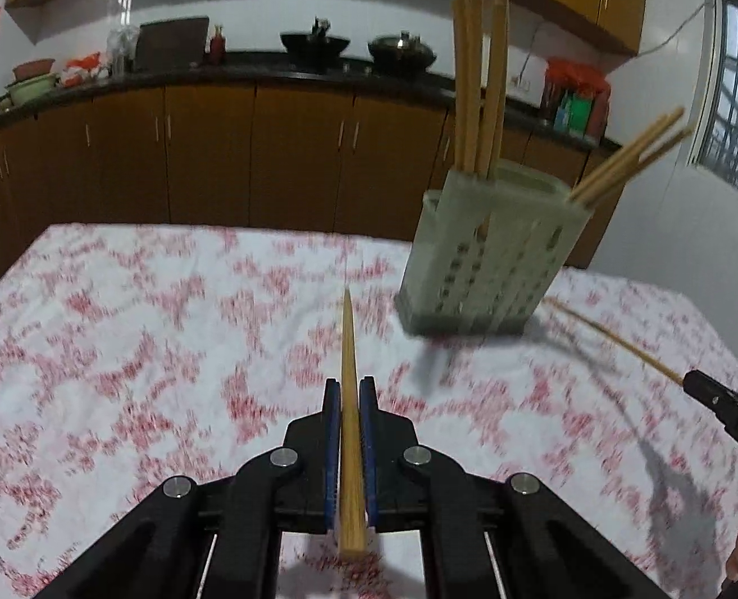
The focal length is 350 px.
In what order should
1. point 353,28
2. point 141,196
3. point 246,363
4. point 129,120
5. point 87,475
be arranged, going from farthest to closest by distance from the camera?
point 353,28 → point 141,196 → point 129,120 → point 246,363 → point 87,475

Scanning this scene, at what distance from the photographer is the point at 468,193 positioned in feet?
0.69

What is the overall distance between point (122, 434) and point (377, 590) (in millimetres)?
176

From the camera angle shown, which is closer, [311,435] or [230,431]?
[311,435]

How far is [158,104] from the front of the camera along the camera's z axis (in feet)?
3.37

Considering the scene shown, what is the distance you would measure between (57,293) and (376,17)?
6.151 feet

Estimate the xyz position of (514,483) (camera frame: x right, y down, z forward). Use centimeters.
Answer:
(3.3, 4.0, 6.4)

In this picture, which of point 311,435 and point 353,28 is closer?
point 311,435

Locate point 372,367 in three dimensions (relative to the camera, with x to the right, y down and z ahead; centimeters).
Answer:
(0.3, 5.1, 25.7)

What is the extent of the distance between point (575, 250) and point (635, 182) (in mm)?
567

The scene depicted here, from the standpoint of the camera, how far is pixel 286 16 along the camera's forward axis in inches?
50.92

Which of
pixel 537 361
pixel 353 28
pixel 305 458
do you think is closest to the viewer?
pixel 305 458

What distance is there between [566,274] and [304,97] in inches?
44.46

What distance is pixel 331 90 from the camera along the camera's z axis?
3.733ft

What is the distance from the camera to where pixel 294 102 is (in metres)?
1.15

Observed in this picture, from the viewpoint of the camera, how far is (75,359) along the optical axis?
7.53 inches

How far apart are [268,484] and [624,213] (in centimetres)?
215.7

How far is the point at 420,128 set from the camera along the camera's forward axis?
127.4 cm

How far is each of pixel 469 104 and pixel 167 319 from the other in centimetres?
26.6

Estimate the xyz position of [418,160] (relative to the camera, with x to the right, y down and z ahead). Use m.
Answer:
(0.212, -0.581, 1.360)

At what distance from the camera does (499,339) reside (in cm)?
31.1

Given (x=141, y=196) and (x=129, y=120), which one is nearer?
(x=129, y=120)

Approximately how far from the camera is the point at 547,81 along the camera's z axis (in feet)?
5.14
